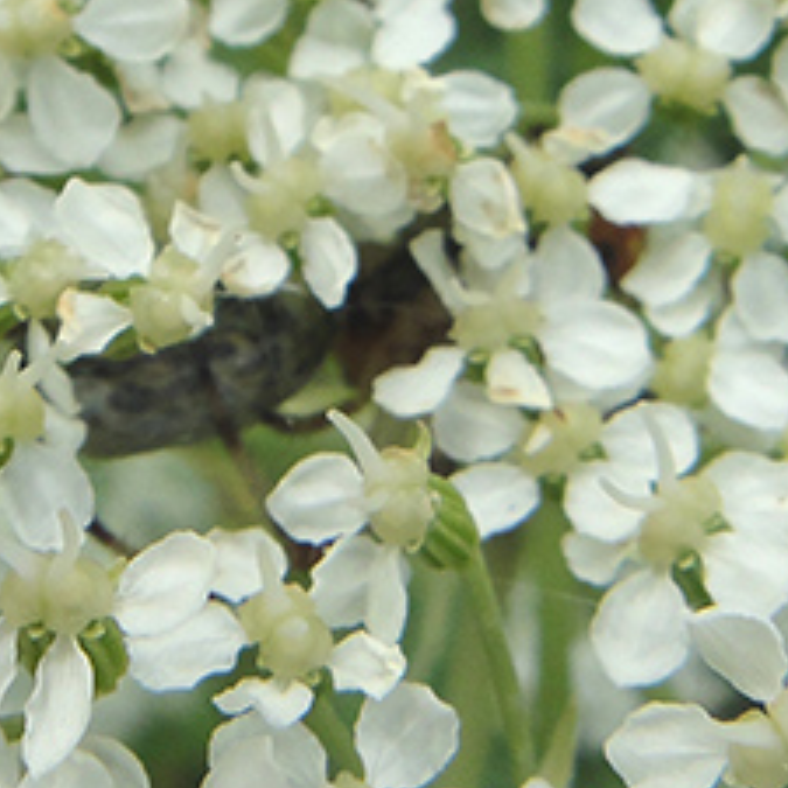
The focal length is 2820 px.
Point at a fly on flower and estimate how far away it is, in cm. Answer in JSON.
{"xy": [257, 358], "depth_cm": 7.8}
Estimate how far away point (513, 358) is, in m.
0.077
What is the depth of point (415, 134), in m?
0.076
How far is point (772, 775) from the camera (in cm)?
7.0
